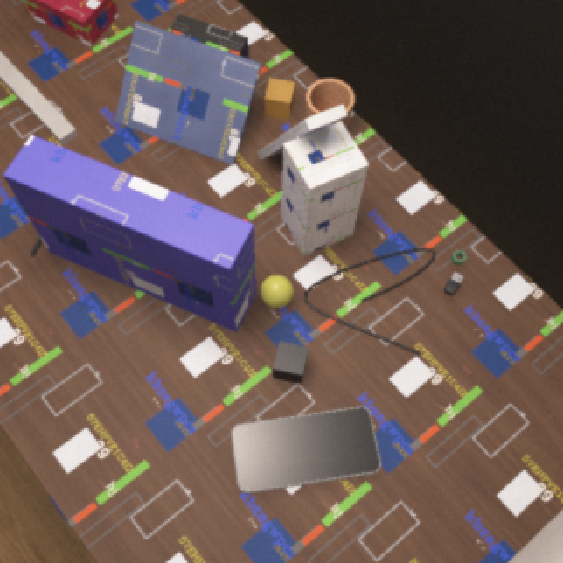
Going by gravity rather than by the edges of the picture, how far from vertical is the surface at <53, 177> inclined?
~90 degrees
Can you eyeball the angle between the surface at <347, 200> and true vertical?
~0 degrees
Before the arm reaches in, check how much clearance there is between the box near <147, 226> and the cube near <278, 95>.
~25 centimetres
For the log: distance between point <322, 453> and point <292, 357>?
~11 centimetres
